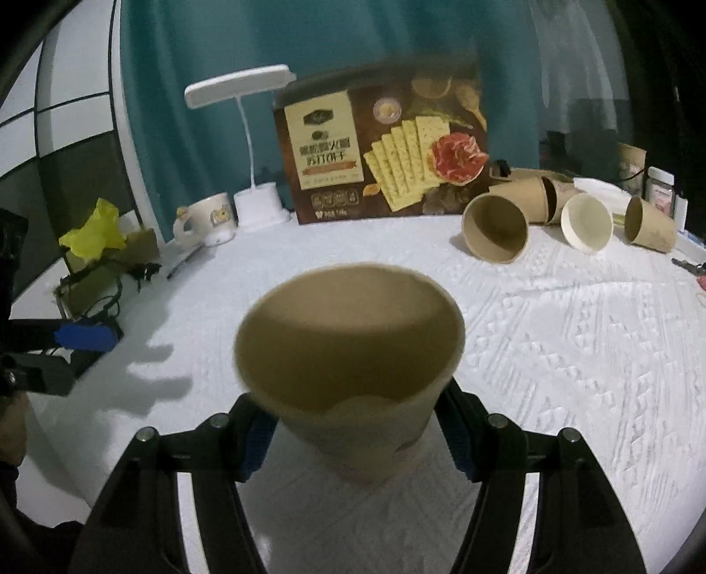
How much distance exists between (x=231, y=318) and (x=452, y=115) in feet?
1.28

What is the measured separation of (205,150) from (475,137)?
1.945 ft

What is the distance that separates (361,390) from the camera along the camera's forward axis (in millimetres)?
138

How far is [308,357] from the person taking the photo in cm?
11.7

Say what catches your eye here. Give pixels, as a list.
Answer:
- yellow bag (95, 230)

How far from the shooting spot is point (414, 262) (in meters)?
0.29

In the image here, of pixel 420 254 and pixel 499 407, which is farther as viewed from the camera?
pixel 420 254

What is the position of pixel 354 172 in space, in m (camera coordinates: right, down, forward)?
(-0.004, -0.193, 0.395)

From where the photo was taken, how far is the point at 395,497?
0.10 meters

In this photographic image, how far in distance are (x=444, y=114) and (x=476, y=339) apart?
32.3 centimetres

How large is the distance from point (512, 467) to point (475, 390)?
0.323 feet

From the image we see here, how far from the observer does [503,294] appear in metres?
0.21

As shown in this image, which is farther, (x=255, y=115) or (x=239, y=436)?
(x=255, y=115)

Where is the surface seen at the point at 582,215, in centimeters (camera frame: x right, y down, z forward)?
(27.4, -9.7, 23.3)

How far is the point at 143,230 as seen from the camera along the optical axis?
0.46 metres

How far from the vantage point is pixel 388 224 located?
395 mm

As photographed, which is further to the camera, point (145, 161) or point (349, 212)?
point (145, 161)

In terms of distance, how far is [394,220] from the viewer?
0.41 metres
